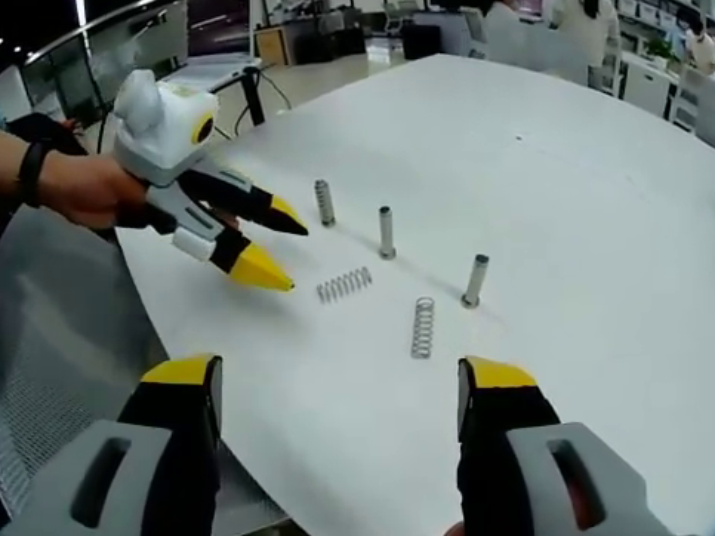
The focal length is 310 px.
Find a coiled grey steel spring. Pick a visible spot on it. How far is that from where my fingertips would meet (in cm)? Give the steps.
Where the fingertips would meet: pixel (342, 369), depth ≈ 12.5 cm
Coiled grey steel spring: pixel (353, 282), depth ≈ 29.9 cm
Ahead = object depth - fingertip depth = 29.9 - 12.5 = 17.4 cm
Right of the fingertips ≈ 1.6 cm
Down from the fingertips ≈ -0.7 cm
Straight-line distance = sqrt(ahead^2 + right^2 + down^2) = sqrt(17.4^2 + 1.6^2 + (-0.7)^2) = 17.5 cm
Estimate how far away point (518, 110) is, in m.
0.560
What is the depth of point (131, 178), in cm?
21.0
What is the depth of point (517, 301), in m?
0.246
